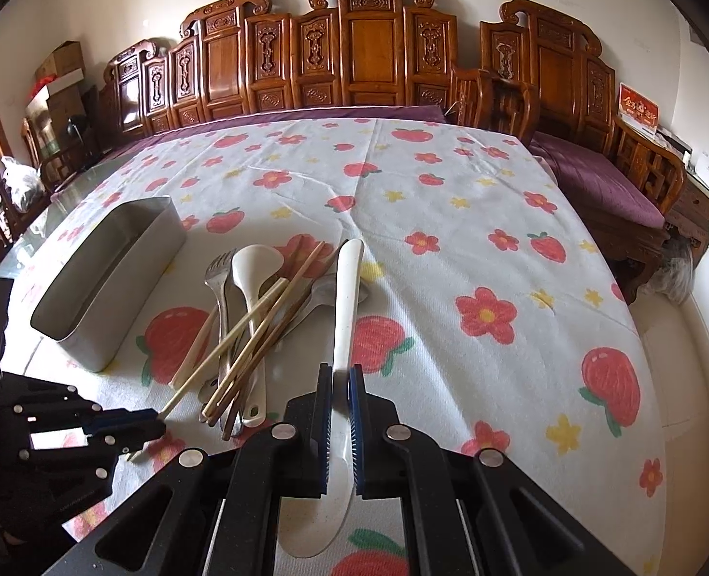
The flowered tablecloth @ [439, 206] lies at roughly 13 in from the camera.
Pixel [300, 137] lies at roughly 20 in from the camera.
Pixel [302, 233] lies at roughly 12 in from the camera.
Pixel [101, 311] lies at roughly 7 in from the camera.
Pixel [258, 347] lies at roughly 8 in from the camera.
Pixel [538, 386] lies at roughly 7 in from the camera.
